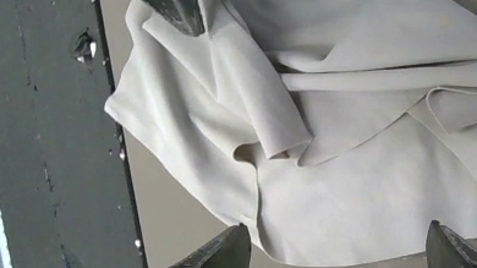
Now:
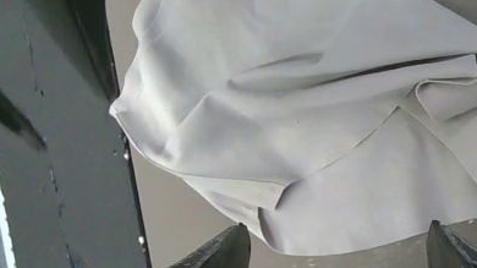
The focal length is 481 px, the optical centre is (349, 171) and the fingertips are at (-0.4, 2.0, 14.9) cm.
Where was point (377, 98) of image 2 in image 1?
[385, 103]
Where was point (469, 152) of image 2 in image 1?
out of view
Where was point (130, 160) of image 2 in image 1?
[126, 161]
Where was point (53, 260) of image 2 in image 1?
[48, 260]
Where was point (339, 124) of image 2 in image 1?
[344, 128]
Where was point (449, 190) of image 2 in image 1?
[460, 204]
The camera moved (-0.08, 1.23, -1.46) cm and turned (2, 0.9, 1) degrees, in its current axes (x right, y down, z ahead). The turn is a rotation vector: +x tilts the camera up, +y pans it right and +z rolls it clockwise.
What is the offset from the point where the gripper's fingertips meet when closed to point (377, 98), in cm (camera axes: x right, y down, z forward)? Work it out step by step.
Match in image 1: (385, 103)
Lens distortion: small
With the camera's turn undone = (385, 103) rotated by (-2, -0.9, -1) degrees = (376, 120)
Parallax in y = 120 - 98 = 22 px
Pixels from centre = 120 - 171 = -51 px
Depth = (focal length · move down - pixels from centre · move ahead) / parallax = (481 · 1.23 - (-51) · (-1.46)) / 22 = (591.63 - 74.46) / 22 = 517.17 / 22 = 23.5 cm
Right of the camera = (x - centre x) · depth / focal length = (377 - 349) · 23.5 / 481 = 1.4 cm
Down from the camera = (y - centre y) · depth / focal length = (98 - 171) · 23.5 / 481 = -3.6 cm
From the fingertips = (right, down, depth) - fingertips = (1.4, -3.6, 23.5) - (-0.4, 2.0, 14.9) = (1.8, -5.6, 8.6) cm
Between the fingers? no
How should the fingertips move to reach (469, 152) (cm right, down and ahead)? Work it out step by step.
Match in image 1: out of view, so can't triangulate
Depth by eye ≈ 22.3 cm
Right of the camera = (x - centre x) · depth / focal length = (469 - 349) · 22.3 / 481 = 5.6 cm
Down from the camera = (y - centre y) · depth / focal length = (152 - 171) · 22.3 / 481 = -0.9 cm
From the fingertips = (right, down, depth) - fingertips = (5.6, -0.9, 22.3) - (-0.4, 2.0, 14.9) = (6.0, -2.9, 7.4) cm
Between the fingers? no
